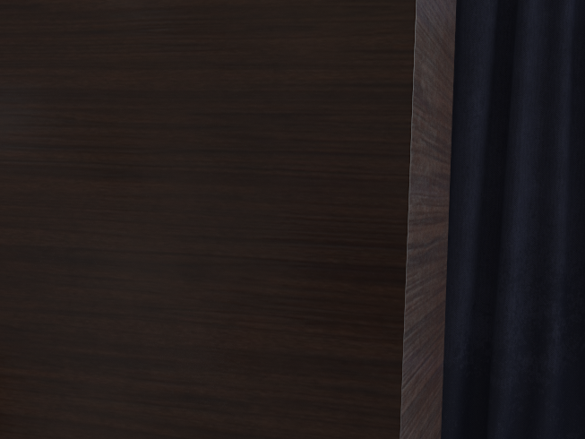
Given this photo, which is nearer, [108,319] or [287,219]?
[287,219]

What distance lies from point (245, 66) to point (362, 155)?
24 centimetres

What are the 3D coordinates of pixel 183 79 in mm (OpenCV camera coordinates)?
(-179, -231, 1302)

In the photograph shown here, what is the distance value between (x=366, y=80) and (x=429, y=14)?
0.64 ft

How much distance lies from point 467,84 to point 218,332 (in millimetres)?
1715

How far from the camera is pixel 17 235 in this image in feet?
4.61

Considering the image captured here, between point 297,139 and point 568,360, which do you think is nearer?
point 297,139

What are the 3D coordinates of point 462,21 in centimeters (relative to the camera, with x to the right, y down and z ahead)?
(60, -70, 272)

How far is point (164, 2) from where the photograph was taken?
4.30 feet

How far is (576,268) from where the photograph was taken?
8.86 ft

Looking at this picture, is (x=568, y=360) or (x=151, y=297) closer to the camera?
(x=151, y=297)

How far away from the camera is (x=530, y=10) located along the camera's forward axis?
264 centimetres

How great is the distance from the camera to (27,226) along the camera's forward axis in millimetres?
1401

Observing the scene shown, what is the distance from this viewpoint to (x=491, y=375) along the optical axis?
2.72 m

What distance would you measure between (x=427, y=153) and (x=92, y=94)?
58cm

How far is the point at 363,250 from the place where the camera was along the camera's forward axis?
3.96 feet

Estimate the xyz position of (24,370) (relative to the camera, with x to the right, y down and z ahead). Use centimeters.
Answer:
(-46, 26, 141)

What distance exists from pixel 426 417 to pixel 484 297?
1432mm

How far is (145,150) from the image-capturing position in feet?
4.35

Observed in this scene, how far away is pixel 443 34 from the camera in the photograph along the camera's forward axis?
1444 millimetres

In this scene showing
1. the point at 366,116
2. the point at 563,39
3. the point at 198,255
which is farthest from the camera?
the point at 563,39

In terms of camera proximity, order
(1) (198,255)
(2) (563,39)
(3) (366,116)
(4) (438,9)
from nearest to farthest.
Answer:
1. (3) (366,116)
2. (1) (198,255)
3. (4) (438,9)
4. (2) (563,39)

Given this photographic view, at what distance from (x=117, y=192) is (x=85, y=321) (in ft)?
0.73
